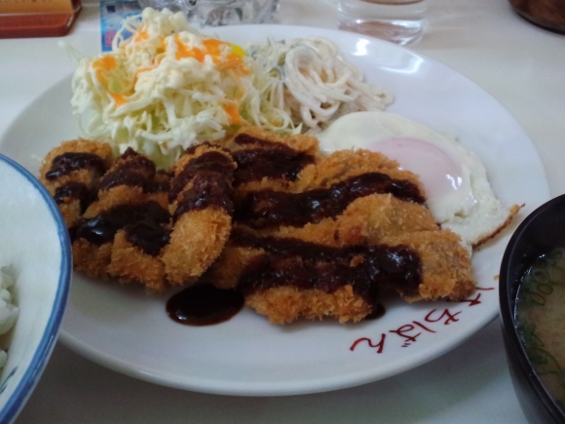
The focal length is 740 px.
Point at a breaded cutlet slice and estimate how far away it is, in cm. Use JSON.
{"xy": [325, 279], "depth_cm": 28.9}
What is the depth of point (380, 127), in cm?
37.9
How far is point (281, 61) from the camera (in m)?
0.41
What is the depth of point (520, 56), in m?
0.48
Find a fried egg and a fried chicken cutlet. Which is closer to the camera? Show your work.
Fried egg: at (433, 168), depth ≈ 35.1 cm
Fried chicken cutlet: at (339, 224), depth ≈ 30.9 cm
Comparison: 30.9 < 35.1
Closer to the camera: fried chicken cutlet
